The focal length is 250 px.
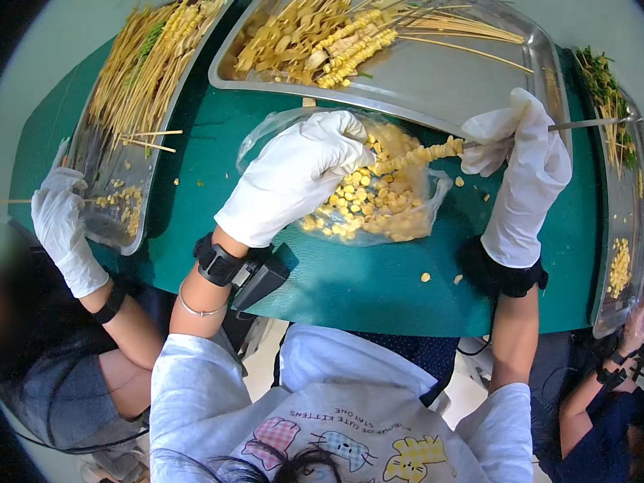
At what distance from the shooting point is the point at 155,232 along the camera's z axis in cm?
30.0

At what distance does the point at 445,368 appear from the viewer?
374 millimetres

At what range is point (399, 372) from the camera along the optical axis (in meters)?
0.342

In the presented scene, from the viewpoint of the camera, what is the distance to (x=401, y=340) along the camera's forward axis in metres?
0.368

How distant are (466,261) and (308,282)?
192 millimetres

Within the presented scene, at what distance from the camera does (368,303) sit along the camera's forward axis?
0.915 feet

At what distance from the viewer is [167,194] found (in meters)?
0.295

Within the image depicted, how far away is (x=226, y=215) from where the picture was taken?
21.1 centimetres

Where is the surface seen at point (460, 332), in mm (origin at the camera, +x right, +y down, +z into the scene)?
(175, 117, 266)

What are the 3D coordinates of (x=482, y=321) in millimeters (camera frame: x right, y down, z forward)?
(205, 105, 258)

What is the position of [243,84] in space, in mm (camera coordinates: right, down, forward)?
(-91, -175, 228)

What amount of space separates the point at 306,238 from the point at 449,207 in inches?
6.70

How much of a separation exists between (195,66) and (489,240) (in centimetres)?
45.8

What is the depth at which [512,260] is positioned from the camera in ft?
0.548

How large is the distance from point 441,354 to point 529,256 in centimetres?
28.9

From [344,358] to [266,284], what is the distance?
0.195m

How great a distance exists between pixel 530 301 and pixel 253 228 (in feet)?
0.945

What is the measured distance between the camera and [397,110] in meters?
0.213
